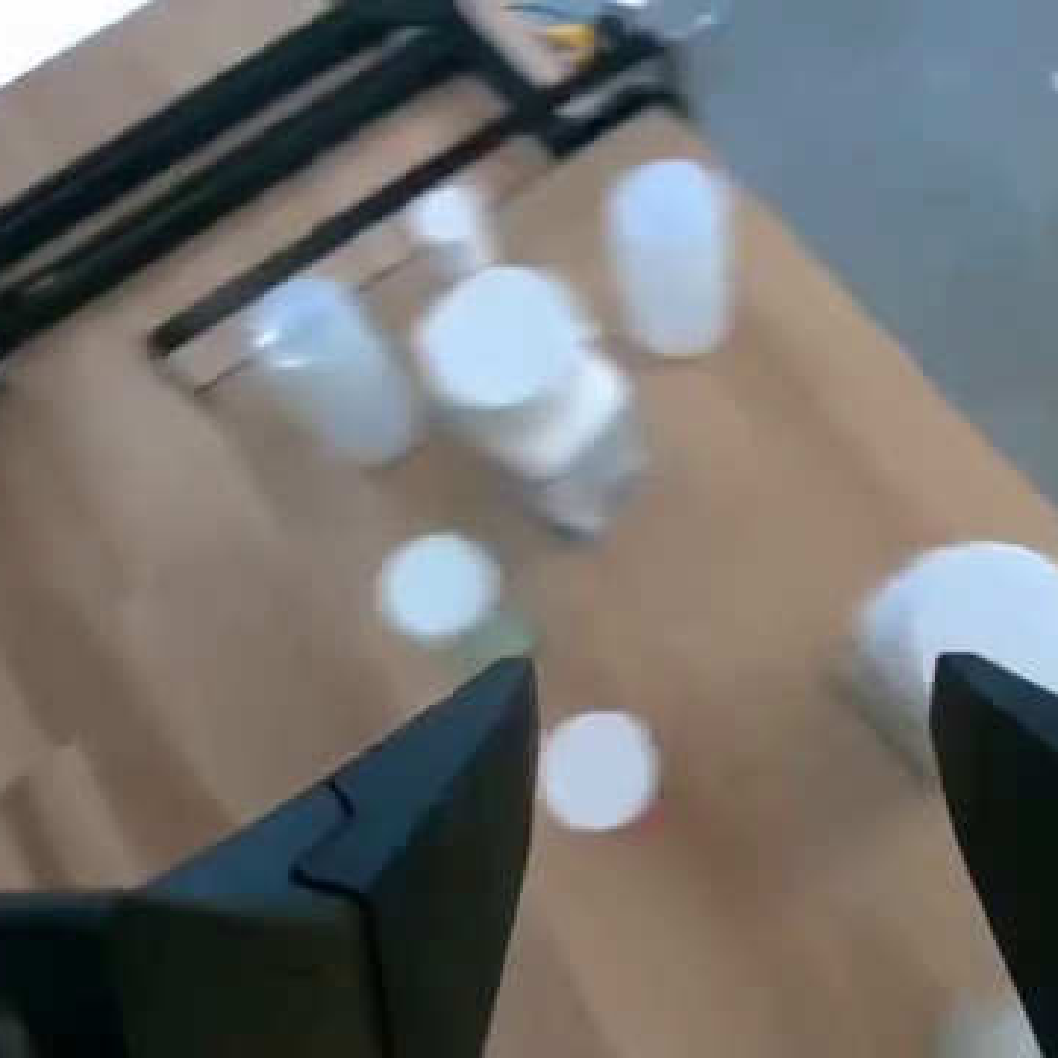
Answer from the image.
If the image is covered over from the top downward, is the bottle near (324,354) hidden before the white cap near (598,768)? yes
In pixel coordinates where y counts downward from the top row, which of the bottle near (324,354) or the white cap near (598,768) has the larger y value? the white cap
Which sits closer to the frame's left border: the bottle near (324,354) or the white cap near (598,768)? the bottle
To slide the bottle near (324,354) toward the white cap near (598,768), which way should I push it, left or right, from the camera's view? right
